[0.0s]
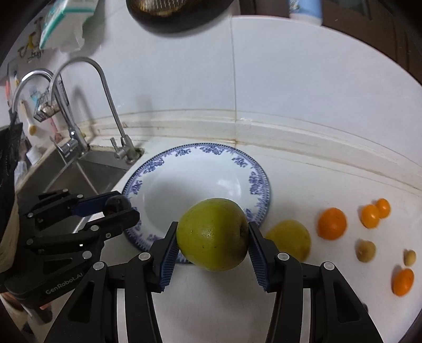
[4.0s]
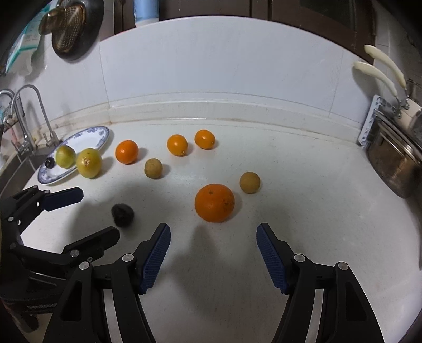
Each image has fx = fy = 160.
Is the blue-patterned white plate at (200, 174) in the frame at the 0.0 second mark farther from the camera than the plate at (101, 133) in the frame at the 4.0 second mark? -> No.
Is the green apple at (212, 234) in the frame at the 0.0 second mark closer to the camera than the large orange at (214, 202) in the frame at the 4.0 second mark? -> Yes.
